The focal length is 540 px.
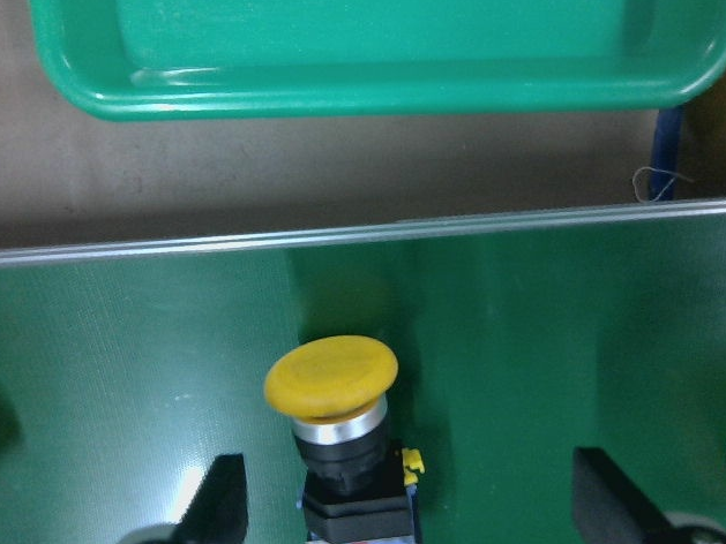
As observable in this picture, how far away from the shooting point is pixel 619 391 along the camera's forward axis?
17.0 cm

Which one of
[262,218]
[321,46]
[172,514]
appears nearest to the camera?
[172,514]

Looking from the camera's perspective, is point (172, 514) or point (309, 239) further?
point (172, 514)

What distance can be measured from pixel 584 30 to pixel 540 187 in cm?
6.2

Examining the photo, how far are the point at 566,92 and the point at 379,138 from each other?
0.240 feet

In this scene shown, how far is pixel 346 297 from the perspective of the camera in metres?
0.17

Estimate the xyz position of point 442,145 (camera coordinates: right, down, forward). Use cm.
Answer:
(3.3, -5.2, 22.1)

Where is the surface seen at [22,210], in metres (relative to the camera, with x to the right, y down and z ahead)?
(-0.149, -0.027, 0.235)

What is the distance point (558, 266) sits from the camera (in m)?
0.16

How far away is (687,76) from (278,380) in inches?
6.89

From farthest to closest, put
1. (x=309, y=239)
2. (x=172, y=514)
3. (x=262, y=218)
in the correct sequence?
1. (x=262, y=218)
2. (x=172, y=514)
3. (x=309, y=239)

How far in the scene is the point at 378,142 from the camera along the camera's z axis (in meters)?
0.22

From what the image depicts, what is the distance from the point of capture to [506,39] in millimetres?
208

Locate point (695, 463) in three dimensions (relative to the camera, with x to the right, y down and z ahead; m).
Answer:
(0.108, 0.063, 0.174)

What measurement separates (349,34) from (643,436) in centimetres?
17.9

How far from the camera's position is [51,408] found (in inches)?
7.07

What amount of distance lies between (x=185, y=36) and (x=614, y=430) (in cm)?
21.3

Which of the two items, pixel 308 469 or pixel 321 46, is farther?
pixel 321 46

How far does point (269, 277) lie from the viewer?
16.7cm

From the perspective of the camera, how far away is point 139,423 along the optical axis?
0.18 m

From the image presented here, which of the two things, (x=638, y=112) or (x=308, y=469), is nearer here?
(x=308, y=469)

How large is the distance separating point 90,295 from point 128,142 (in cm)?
8.5

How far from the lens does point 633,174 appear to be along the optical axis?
22.1cm
